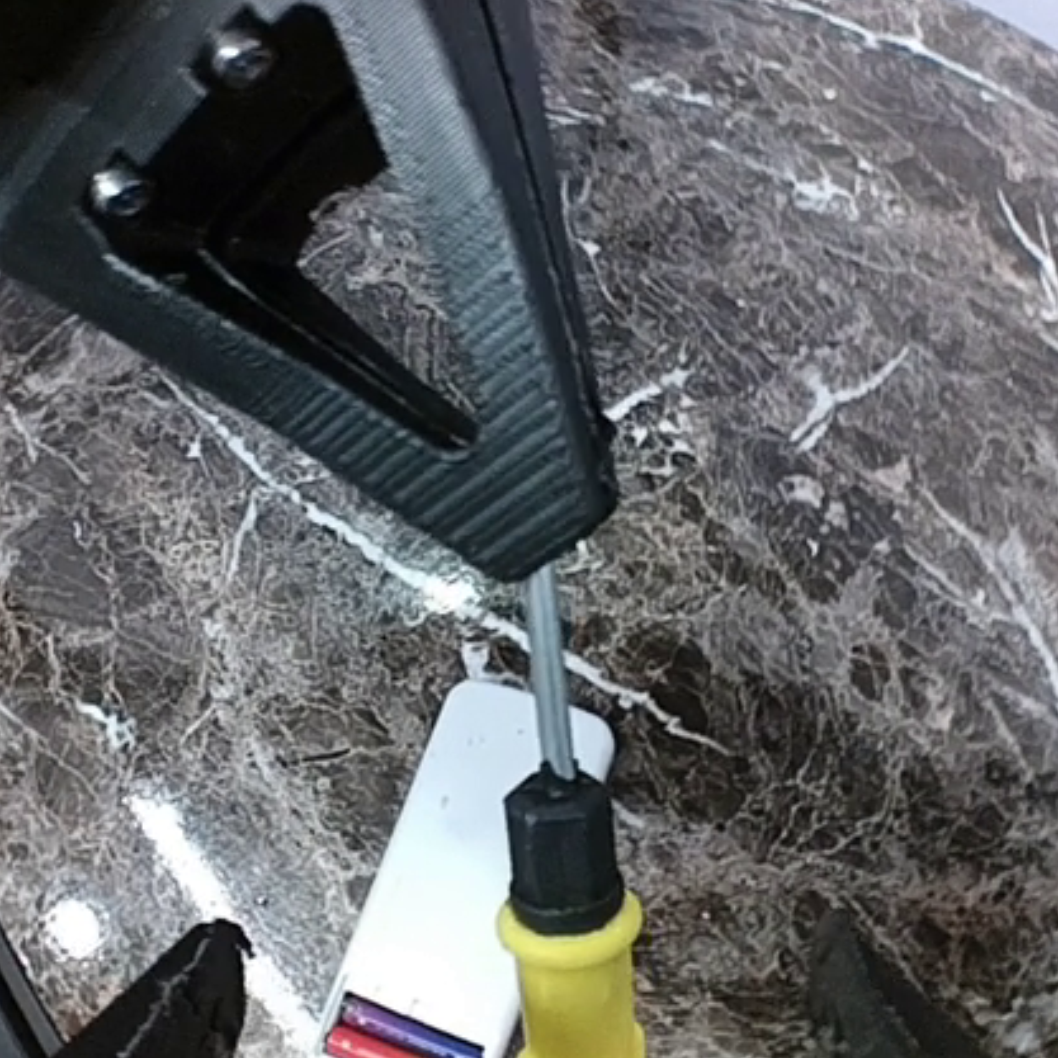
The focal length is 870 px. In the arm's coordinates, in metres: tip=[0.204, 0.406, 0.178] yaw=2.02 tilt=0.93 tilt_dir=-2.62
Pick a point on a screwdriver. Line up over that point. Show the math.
Screwdriver: at (572, 917)
Going straight down, the gripper lands at: (530, 977)
Offset right in the picture ~ 0.005 m
Offset up in the picture ~ 0.008 m
Picture right, in the arm's axes = (cos(yaw), sin(yaw)) = (cos(2.02), sin(2.02)) = (-0.434, 0.901)
Picture up, in the arm's axes = (-sin(yaw), cos(yaw)) = (-0.901, -0.434)
Move = offset right * picture right + offset up * picture up = 0.005 * (-0.434, 0.901) + 0.008 * (-0.901, -0.434) = (-0.009, 0.001) m
New position = tip + move = (0.204, 0.406) + (-0.009, 0.001) = (0.195, 0.407) m
Distance to move = sqrt((-0.009)**2 + 0.001**2) = 0.009 m
Already lined up (within 0.02 m)? 0.009 < 0.02, so yes
